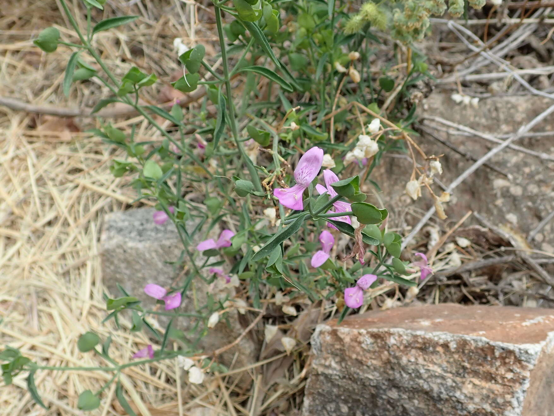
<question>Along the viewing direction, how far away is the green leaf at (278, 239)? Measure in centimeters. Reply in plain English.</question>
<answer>The distance between the lens and the green leaf at (278, 239) is 20.8 cm.</answer>
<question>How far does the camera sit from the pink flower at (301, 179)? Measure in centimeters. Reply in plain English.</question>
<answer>Seen from the camera, the pink flower at (301, 179) lies at a depth of 21.8 cm.</answer>
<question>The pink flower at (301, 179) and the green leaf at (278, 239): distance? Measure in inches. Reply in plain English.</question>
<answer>The actual distance between the pink flower at (301, 179) and the green leaf at (278, 239) is close to 1.0 in.</answer>
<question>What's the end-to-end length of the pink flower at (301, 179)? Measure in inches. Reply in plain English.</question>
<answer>The real-world length of the pink flower at (301, 179) comes to approximately 0.9 in.</answer>
